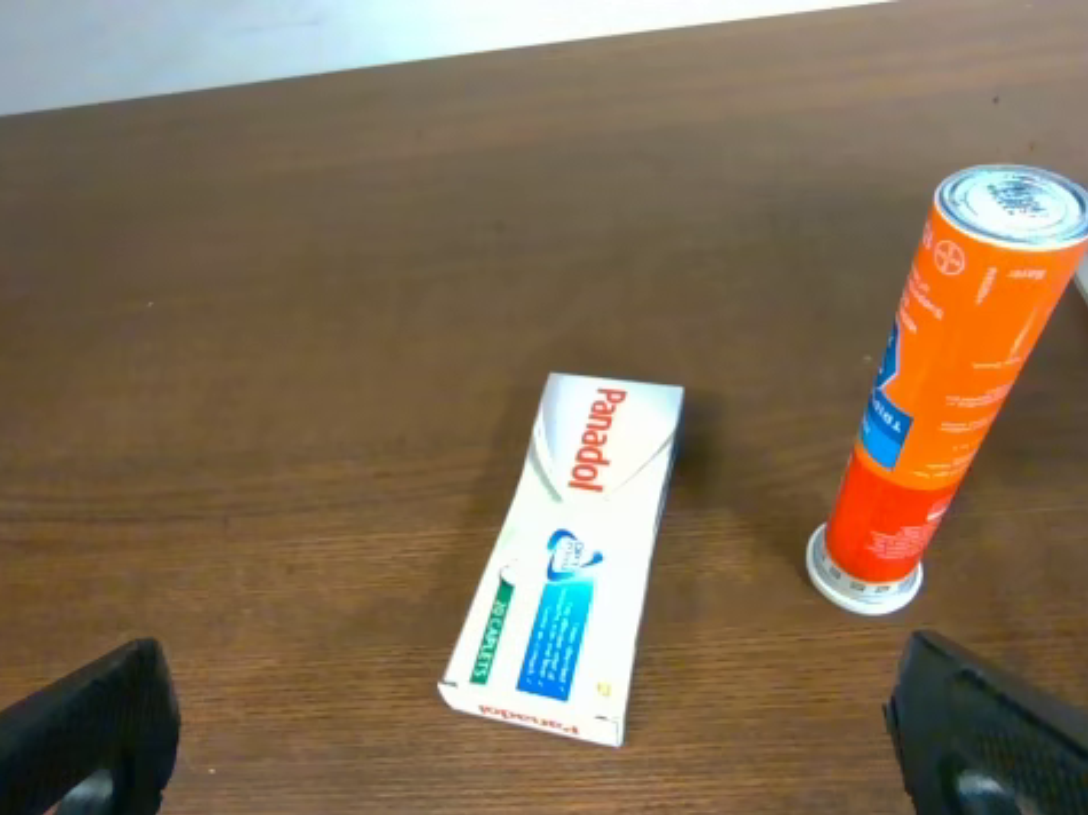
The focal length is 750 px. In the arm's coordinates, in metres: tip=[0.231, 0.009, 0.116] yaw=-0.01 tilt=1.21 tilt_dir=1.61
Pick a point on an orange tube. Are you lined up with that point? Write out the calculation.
Orange tube: pixel (951, 378)
Spot straight below the gripper: below the picture
Error right in the picture ~ 0.086 m
Error up in the picture ~ 0.074 m
Picture right, in the arm's axes = (cos(yaw), sin(yaw)) = (cos(-0.01), sin(-0.01)) = (1.000, -0.010)
Picture up, in the arm's axes = (-sin(yaw), cos(yaw)) = (0.010, 1.000)
Move = error right * picture right + error up * picture up = 0.086 * (1.000, -0.010) + 0.074 * (0.010, 1.000) = (0.087, 0.073) m
Goal = tip + move = (0.231, 0.009) + (0.087, 0.073) = (0.318, 0.082) m
Length of the move = sqrt(0.087**2 + 0.073**2) = 0.114 m
Lined up (within 0.02 m)? 0.114 >= 0.02, so no
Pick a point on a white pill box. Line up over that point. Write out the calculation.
White pill box: pixel (573, 562)
Spot straight below the gripper: below the picture
Error right in the picture ~ -0.001 m
Error up in the picture ~ 0.079 m
Picture right, in the arm's axes = (cos(yaw), sin(yaw)) = (cos(-0.01), sin(-0.01)) = (1.000, -0.010)
Picture up, in the arm's axes = (-sin(yaw), cos(yaw)) = (0.010, 1.000)
Move = error right * picture right + error up * picture up = -0.001 * (1.000, -0.010) + 0.079 * (0.010, 1.000) = (0.000, 0.079) m
Goal = tip + move = (0.231, 0.009) + (0.000, 0.079) = (0.231, 0.088) m
Length of the move = sqrt(0.000**2 + 0.079**2) = 0.079 m
Lined up before moving (within 0.02 m)? 0.079 >= 0.02, so no
